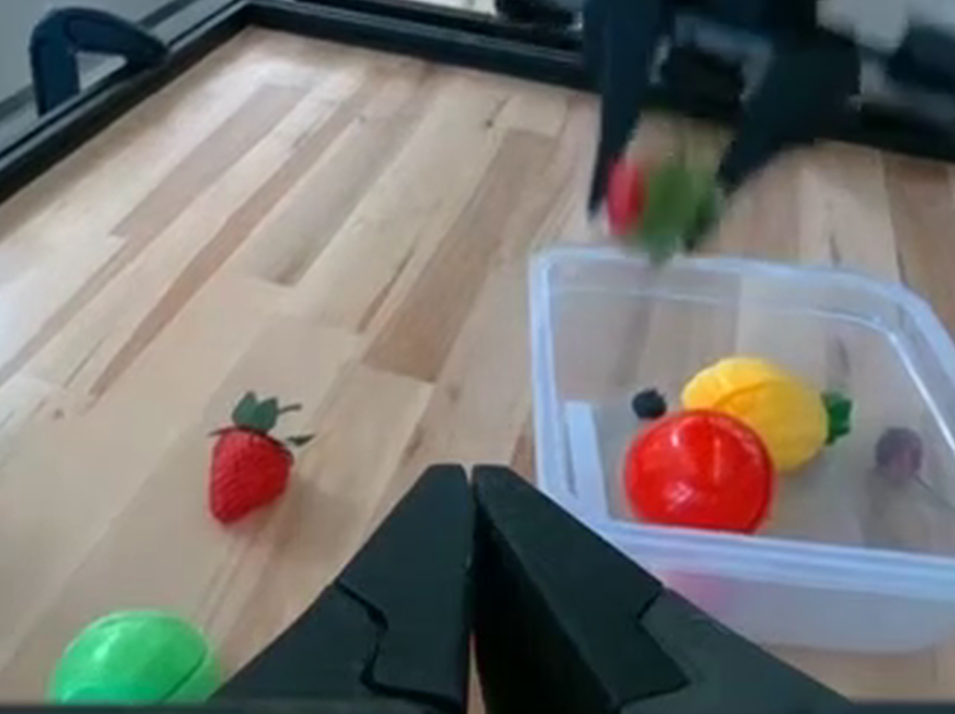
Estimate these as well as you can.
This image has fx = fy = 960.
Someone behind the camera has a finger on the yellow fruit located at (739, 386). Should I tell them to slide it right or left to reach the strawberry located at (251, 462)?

left

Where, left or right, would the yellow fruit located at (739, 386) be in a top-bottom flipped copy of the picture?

right

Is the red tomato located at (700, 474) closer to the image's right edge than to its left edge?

yes

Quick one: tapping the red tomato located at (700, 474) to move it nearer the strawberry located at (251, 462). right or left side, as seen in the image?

right

